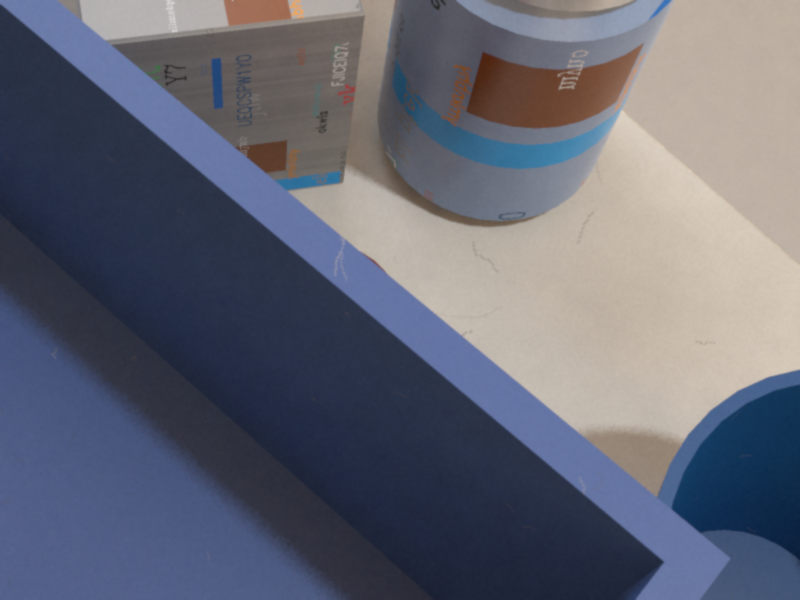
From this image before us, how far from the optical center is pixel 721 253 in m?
0.350

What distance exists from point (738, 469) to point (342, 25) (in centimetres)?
13.4

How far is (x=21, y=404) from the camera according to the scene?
308 millimetres

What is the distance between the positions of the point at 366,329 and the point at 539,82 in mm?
100

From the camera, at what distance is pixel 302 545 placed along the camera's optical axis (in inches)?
11.83

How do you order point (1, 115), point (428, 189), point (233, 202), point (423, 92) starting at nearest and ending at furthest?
point (233, 202) < point (1, 115) < point (423, 92) < point (428, 189)

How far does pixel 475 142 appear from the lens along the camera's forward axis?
0.307 metres

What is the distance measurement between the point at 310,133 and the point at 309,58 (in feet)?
0.108

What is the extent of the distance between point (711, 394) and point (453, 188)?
88mm

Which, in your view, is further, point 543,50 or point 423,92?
point 423,92

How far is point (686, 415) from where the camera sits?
1.077 feet

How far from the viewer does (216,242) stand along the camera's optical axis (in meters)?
0.226

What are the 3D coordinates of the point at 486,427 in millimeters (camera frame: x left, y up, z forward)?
(-14, -20, 199)

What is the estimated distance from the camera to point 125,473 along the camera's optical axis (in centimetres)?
30.3

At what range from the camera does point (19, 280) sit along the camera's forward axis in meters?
0.321

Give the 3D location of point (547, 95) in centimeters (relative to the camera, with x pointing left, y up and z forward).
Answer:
(-3.4, 4.7, 28.5)

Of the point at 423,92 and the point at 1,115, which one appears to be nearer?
the point at 1,115

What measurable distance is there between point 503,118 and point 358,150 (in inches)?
2.64

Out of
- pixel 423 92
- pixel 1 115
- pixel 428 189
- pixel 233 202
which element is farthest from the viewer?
pixel 428 189

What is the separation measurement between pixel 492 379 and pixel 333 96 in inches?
5.07

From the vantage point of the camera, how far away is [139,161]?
224 mm

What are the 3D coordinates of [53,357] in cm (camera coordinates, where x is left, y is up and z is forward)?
(8.7, -1.4, 31.3)
